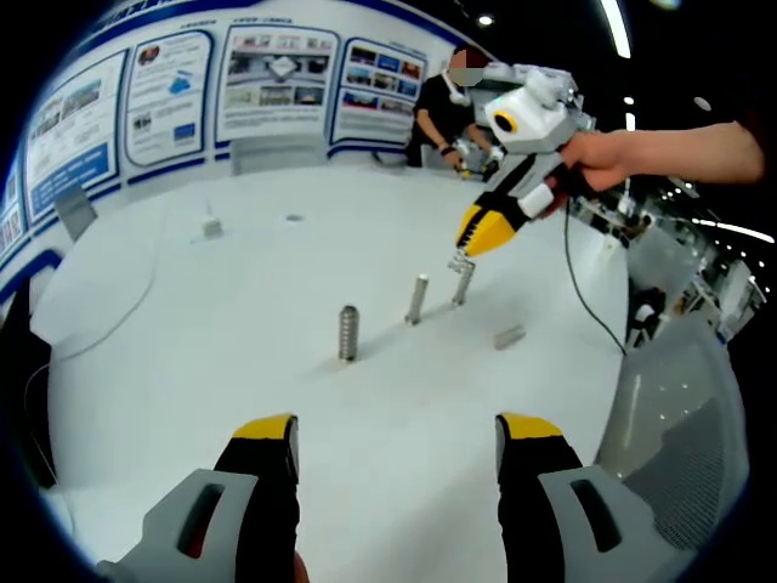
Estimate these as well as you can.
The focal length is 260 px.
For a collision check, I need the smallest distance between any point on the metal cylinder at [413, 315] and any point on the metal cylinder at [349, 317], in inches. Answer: 3.0
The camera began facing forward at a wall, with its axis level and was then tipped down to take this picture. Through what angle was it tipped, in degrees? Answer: 36
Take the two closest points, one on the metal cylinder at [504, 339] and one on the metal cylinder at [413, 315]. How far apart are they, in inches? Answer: 3.4
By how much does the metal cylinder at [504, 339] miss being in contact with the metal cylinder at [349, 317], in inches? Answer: 5.9
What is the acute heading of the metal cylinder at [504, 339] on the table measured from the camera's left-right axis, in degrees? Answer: 27
